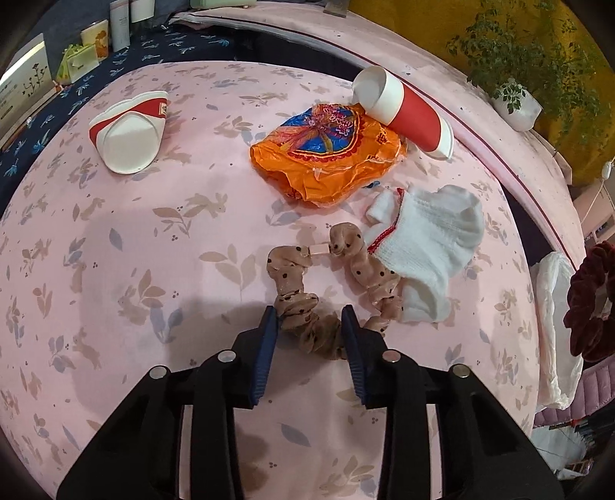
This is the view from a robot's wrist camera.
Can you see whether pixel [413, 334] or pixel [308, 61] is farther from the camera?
pixel [308, 61]
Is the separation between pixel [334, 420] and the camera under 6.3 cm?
no
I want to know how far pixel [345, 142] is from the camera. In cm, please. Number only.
16.8
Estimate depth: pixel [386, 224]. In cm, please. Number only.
15.8
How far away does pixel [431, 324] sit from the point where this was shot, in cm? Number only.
14.2
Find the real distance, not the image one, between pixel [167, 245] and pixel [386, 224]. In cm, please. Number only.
14.4
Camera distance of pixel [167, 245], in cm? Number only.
12.6
